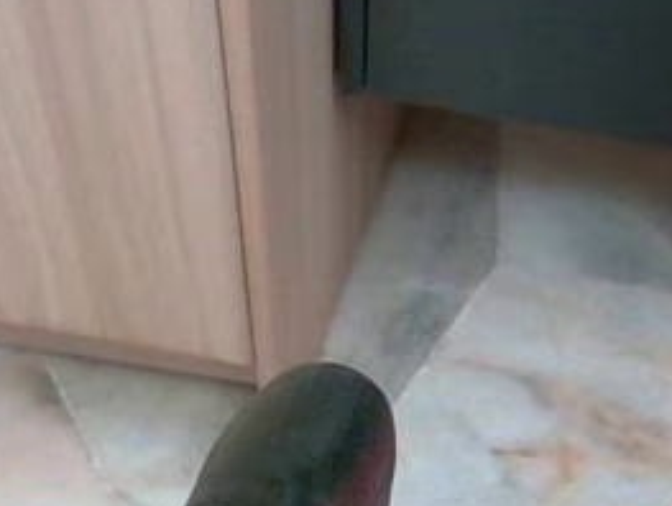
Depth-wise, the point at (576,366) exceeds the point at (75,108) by 23 cm.
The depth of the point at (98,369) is 87 cm.
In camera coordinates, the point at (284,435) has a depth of 9 cm.
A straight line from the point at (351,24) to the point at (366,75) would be 4 cm long.
